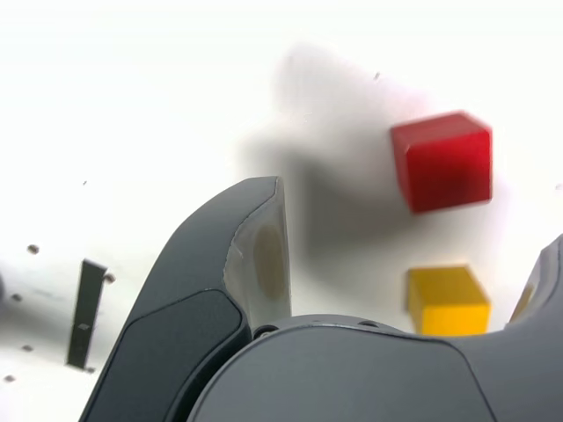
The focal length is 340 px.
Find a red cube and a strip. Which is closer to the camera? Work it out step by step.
Red cube: pixel (442, 161), depth ≈ 17.3 cm
Strip: pixel (85, 312), depth ≈ 30.6 cm
Compare the depths: 17.3 < 30.6
Answer: red cube
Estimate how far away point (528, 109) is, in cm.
18.9
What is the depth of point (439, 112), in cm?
19.5
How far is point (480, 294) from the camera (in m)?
0.217
